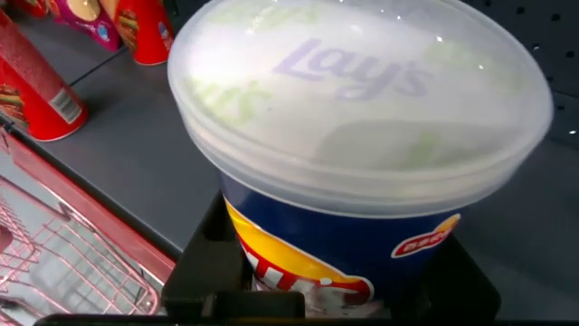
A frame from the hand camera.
Q1. depth check: the point at <498, 244> beyond the point at <55, 141>?
[a] No [b] Yes
A1. a

Q2. depth check: the point at <73, 26> beyond the point at <166, 151>?
[a] No [b] Yes
A2. b

Q3. depth check: the point at <51, 290> beyond the point at <558, 73>?
[a] No [b] Yes
A3. b

Q4. Depth estimate for the point at <171, 200>, please.
[a] 52.7 cm [b] 15.6 cm [c] 96.8 cm [d] 28.7 cm
A4. d

Q5. The point at <498, 244> to the point at <171, 200>, how far?
[a] 20.5 cm [b] 29.3 cm
A5. b

